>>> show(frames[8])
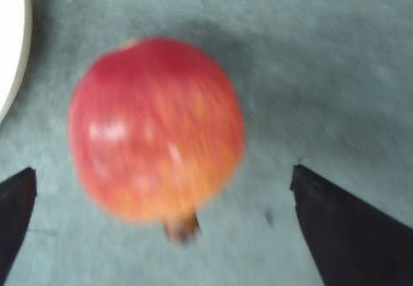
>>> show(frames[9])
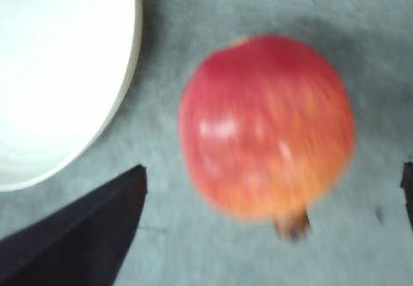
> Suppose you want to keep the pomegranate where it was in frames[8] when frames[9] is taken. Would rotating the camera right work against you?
no
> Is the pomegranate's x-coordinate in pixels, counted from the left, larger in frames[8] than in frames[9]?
no
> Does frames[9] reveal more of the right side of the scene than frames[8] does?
no
